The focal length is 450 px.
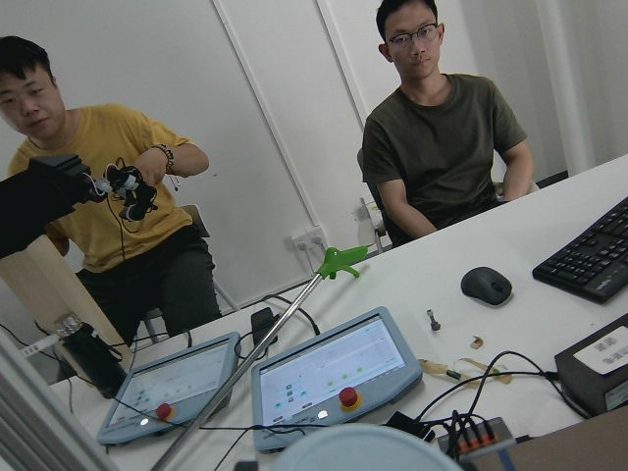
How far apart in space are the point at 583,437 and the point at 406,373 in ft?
0.983

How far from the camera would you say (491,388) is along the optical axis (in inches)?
26.86

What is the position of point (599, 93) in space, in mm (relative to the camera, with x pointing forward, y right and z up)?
(1884, 1183, 585)

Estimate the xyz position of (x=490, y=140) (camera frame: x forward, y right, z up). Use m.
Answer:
(1.447, 0.558, 0.297)

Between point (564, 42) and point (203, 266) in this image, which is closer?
point (203, 266)

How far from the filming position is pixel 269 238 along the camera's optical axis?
97.10 inches

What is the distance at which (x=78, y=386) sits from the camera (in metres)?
1.200

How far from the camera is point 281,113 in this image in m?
2.202

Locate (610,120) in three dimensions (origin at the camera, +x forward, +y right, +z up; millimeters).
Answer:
(1901, 1243, 479)

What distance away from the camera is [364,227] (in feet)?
5.298

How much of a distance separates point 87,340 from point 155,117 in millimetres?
1393

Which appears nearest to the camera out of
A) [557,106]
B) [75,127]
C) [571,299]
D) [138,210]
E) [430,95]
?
[571,299]

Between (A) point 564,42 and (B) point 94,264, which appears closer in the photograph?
(B) point 94,264

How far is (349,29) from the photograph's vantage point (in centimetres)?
209.0

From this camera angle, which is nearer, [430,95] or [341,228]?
[430,95]

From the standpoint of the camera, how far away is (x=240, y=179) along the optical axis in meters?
2.317

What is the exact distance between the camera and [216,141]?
2.229 meters

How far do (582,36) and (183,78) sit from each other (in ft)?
5.583

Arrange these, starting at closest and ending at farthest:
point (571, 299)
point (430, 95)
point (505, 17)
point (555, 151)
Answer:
point (571, 299) → point (430, 95) → point (505, 17) → point (555, 151)

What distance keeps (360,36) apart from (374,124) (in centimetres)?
84.6

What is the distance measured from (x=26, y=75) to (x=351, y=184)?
154.3 centimetres

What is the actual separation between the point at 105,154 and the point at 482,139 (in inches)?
45.68

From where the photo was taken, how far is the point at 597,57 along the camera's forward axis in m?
1.805
